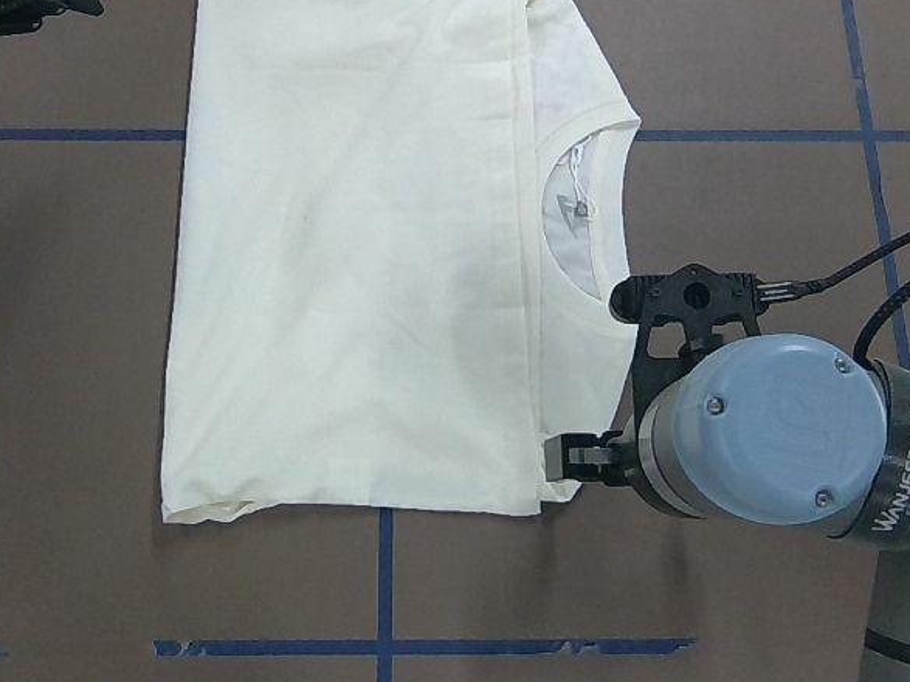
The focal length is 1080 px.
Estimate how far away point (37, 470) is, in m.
0.798
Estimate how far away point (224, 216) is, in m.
0.858
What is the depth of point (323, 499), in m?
0.789
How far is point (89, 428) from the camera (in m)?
0.811
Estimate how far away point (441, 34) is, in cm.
91.0
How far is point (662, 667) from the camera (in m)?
0.758
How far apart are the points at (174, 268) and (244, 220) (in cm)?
6.7
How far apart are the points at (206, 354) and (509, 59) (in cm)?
35.2
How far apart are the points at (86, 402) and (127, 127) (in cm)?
23.2
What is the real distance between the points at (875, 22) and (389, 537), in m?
0.604
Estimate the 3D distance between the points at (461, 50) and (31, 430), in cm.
45.8
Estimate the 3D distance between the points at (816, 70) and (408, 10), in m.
0.352
